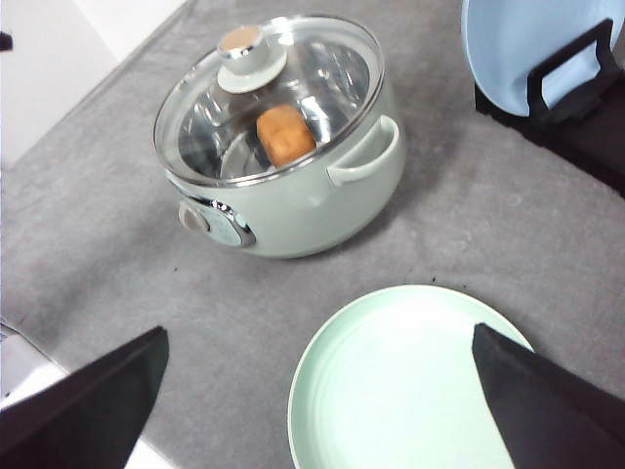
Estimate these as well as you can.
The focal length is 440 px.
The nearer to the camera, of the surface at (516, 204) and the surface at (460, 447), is the surface at (460, 447).
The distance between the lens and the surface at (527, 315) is 37.3 cm.
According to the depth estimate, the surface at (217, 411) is 40.7 cm from the camera.
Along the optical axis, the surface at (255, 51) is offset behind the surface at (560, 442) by 30.1 cm.
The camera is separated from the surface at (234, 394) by 41.1 cm.
